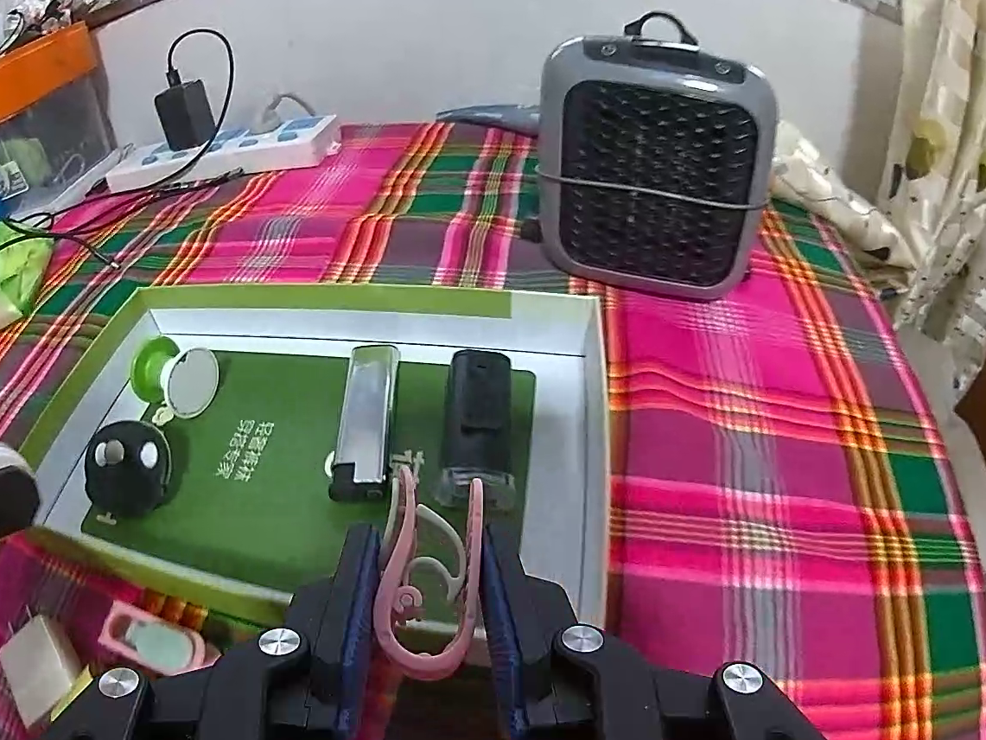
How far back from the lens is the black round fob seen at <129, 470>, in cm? About 19.5 centimetres.
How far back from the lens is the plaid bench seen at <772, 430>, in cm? About 19.9 centimetres.
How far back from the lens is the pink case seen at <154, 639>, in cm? About 14.5 centimetres.
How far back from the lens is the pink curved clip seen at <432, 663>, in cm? About 9.8 centimetres.
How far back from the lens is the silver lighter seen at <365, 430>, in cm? About 20.8 centimetres.
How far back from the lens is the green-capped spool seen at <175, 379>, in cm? About 21.6 centimetres.
